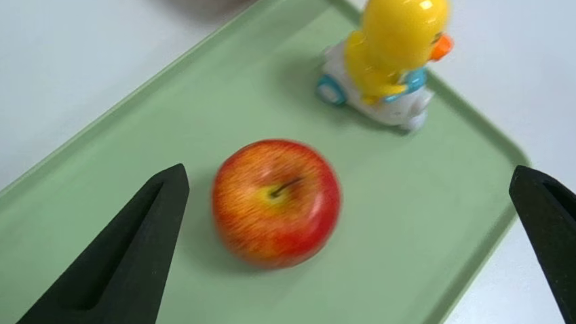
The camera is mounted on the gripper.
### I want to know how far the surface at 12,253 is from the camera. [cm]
around 28.1 centimeters

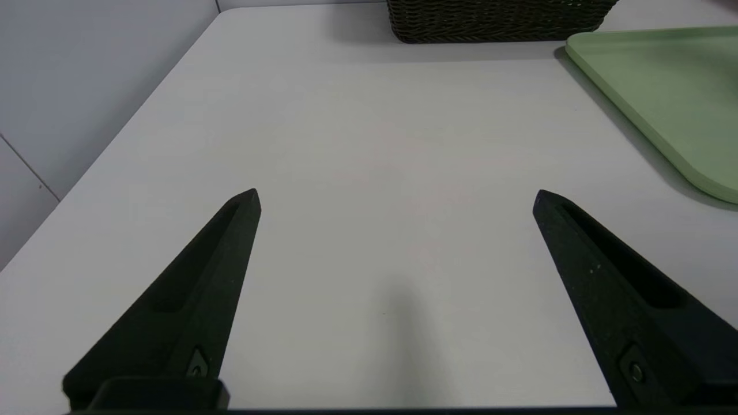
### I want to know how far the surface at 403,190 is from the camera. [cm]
around 25.9 centimeters

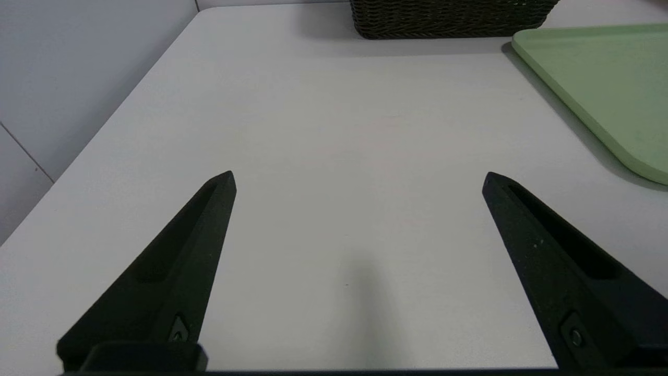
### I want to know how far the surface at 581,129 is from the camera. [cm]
around 28.6 centimeters

